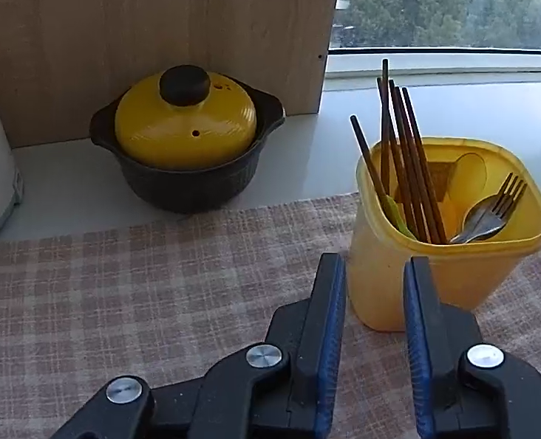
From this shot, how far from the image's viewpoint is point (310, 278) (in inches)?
16.83

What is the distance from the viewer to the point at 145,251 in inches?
17.07

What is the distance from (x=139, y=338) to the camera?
0.38m

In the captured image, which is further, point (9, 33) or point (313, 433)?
point (9, 33)

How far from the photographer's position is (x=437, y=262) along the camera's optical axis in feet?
0.93

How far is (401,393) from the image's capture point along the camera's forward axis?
1.165 feet

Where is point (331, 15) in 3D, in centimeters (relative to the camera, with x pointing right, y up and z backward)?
(6.6, 24.1, -50.1)

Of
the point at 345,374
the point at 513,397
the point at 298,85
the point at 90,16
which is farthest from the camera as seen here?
the point at 298,85

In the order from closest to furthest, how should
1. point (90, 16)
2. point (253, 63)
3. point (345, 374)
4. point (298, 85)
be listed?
point (345, 374), point (90, 16), point (253, 63), point (298, 85)

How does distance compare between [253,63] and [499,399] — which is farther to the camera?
[253,63]

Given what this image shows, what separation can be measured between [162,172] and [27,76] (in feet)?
0.74

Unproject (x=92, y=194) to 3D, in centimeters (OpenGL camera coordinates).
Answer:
(-19.7, 2.2, -47.7)

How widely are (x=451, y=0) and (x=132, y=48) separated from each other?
0.51 meters

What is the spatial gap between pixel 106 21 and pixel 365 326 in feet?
1.33

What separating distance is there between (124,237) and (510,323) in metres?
0.39

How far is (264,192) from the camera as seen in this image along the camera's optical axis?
499 mm

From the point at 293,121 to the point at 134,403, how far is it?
0.54 meters

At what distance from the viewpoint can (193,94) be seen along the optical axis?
415 mm

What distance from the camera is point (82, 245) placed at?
0.43m

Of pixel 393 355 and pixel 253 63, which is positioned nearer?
pixel 393 355

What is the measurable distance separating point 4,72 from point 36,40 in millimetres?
58

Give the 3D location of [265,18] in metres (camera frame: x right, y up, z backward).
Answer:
(-0.012, 0.226, -0.485)

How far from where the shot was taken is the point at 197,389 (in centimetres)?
8.5
